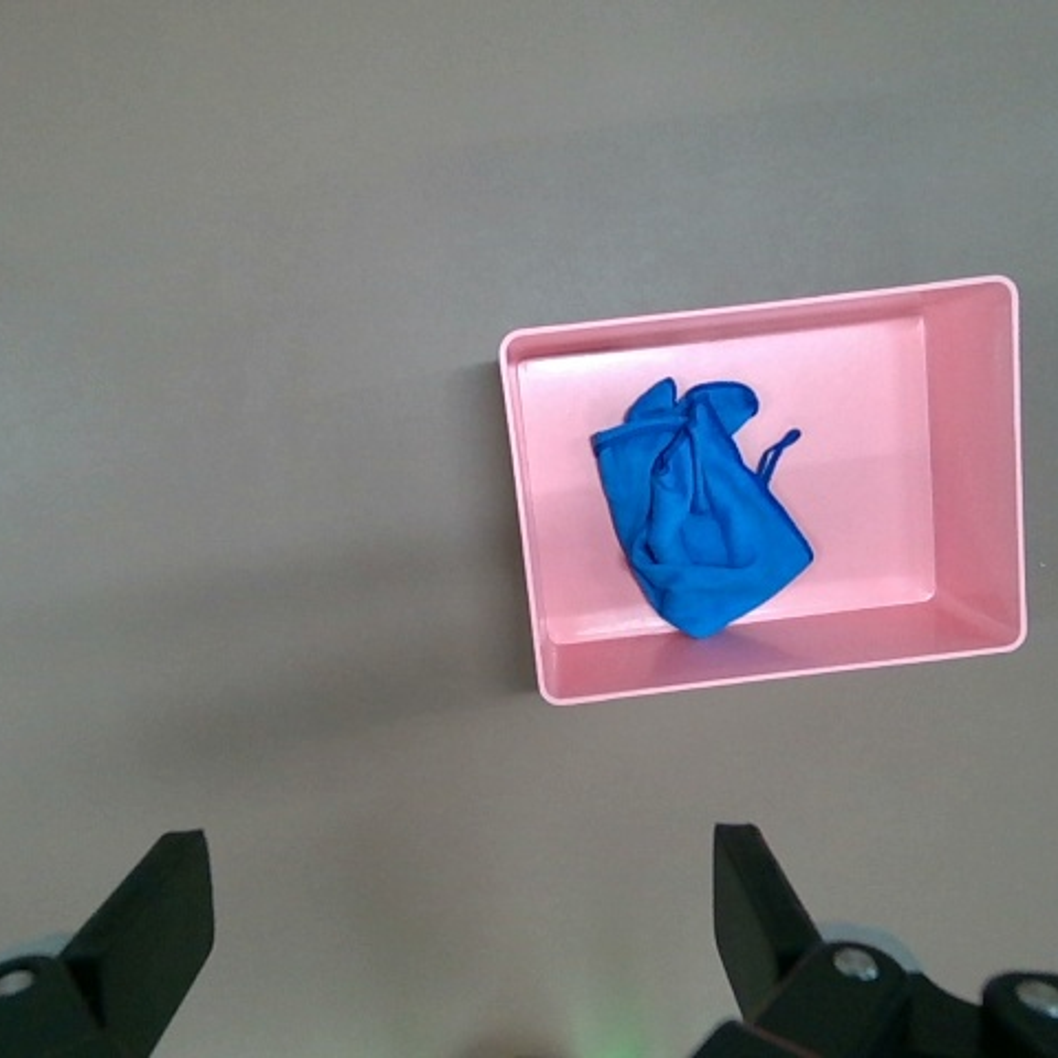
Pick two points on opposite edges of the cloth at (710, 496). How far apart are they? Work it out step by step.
Physical size ≈ 16.5 cm
Edges: (683, 397), (744, 613)
Size in pixels = √((744 - 683)² + (613 - 397)²) = 224 px
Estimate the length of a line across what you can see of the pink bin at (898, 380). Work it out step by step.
Physical size ≈ 33.8 cm
Edges: (520, 519), (1020, 462)
Size in pixels = √((1020 - 520)² + (519 - 462)²) = 503 px
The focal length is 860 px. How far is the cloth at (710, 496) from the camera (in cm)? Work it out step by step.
Depth = focal length × physical size / size in pixels = 860 × 16.5 / 224 = 63.3 cm
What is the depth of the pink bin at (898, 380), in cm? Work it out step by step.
Depth = focal length × physical size / size in pixels = 860 × 33.8 / 503 = 57.8 cm
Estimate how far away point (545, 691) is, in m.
0.556
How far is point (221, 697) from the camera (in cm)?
65.8
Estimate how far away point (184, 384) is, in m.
0.619
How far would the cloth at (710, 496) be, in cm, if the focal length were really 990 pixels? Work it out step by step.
Depth = focal length × physical size / size in pixels = 990 × 16.5 / 224 = 72.9 cm
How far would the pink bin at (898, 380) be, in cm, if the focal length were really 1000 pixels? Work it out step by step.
Depth = focal length × physical size / size in pixels = 1000 × 33.8 / 503 = 67.2 cm
